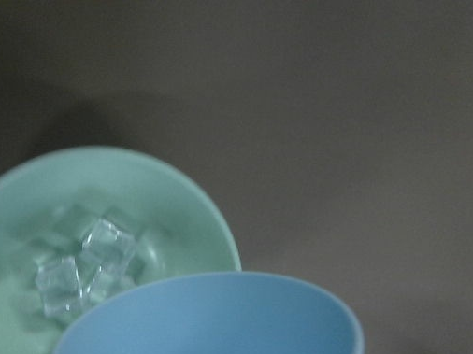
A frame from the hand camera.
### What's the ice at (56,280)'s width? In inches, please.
I'd put it at 0.8 in.

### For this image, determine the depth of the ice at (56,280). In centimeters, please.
Looks like 22.3 cm.

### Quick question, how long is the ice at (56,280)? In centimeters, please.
Estimated 2.8 cm.

